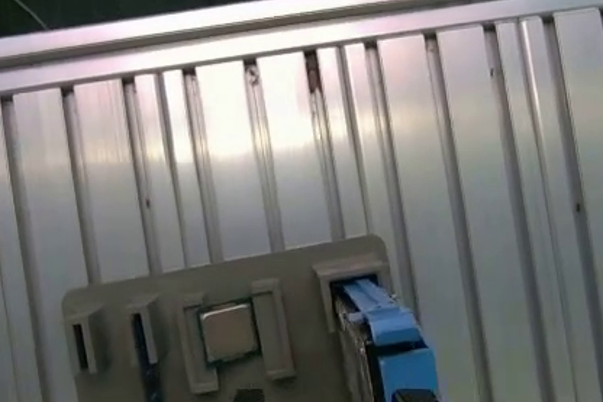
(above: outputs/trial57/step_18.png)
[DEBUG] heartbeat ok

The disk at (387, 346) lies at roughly 21.3 cm from the camera.
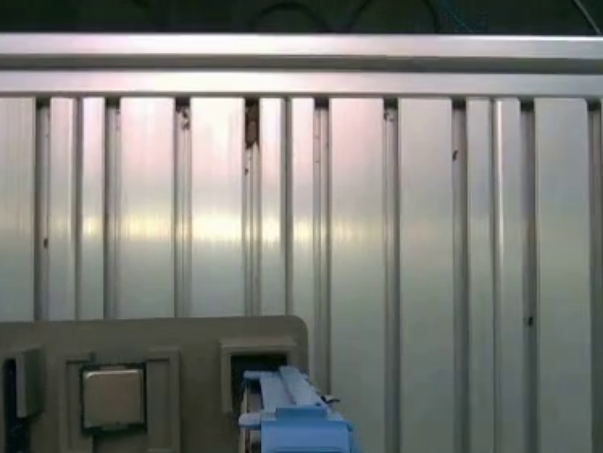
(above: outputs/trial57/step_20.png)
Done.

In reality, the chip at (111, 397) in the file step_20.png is 3.2 cm wide.
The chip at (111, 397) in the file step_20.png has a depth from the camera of 34.4 cm.
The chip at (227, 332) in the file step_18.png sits 35.2 cm from the camera.
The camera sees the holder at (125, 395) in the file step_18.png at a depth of 35.9 cm.
